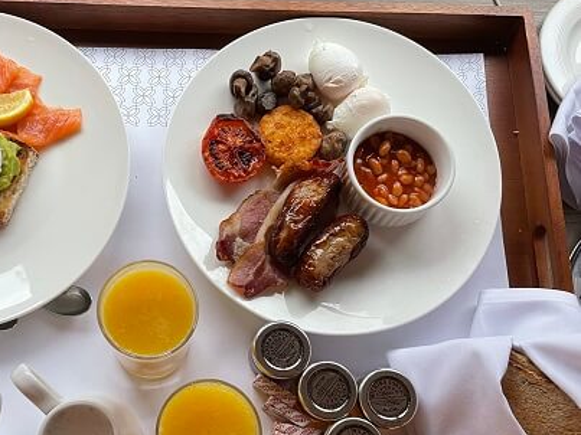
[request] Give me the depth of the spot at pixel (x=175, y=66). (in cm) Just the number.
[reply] 93.1
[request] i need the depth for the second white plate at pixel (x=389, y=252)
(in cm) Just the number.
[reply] 86.6
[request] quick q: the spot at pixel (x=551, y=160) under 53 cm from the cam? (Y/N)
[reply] N
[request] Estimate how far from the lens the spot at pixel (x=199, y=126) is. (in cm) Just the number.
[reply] 88.4
